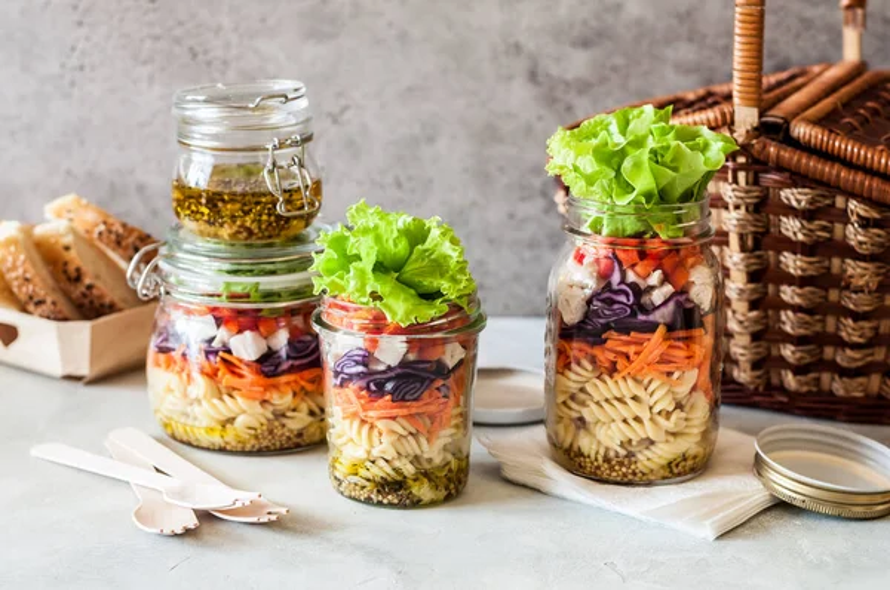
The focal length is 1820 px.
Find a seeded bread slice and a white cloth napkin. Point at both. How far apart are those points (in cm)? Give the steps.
Seeded bread slice: pixel (83, 270), depth ~ 111.5 cm
White cloth napkin: pixel (648, 503), depth ~ 91.1 cm
Difference across the image ~ 34.6 cm
Depth difference = 111.5 - 91.1 = 20.4 cm
Distance = sqrt(difference across the image**2 + depth difference**2) = sqrt(34.6**2 + 20.4**2) = 40.2 cm
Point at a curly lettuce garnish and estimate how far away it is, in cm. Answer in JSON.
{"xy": [638, 168], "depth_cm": 88.9}
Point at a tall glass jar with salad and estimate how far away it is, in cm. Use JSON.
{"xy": [635, 301], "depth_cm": 90.6}
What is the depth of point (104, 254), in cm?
114.6
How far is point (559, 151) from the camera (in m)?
0.915
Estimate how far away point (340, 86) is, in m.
1.197
